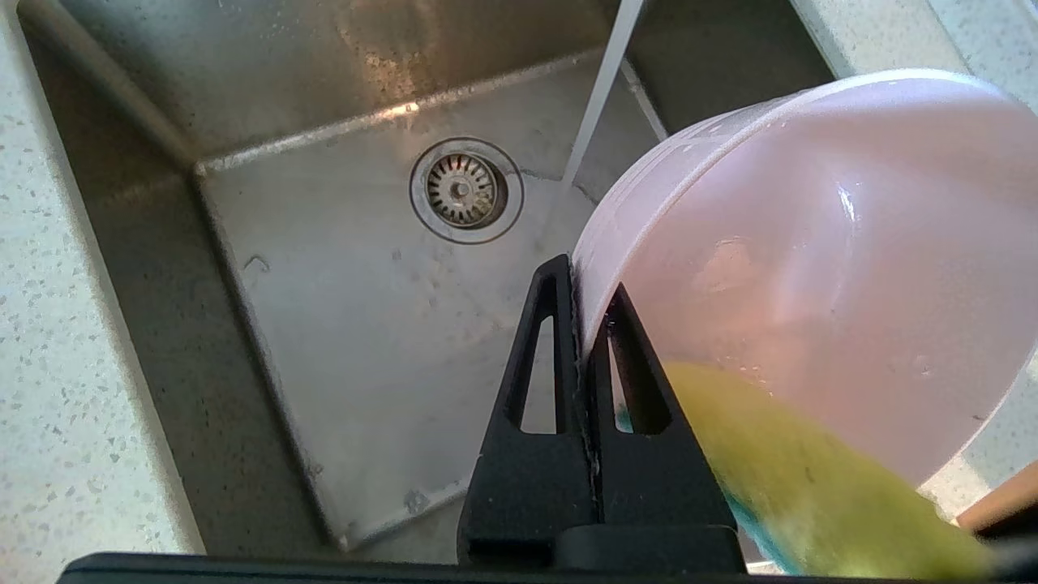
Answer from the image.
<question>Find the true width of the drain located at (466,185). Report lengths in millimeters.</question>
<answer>Roughly 116 millimetres.</answer>
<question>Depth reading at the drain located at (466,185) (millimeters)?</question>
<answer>Looks like 549 millimetres.</answer>
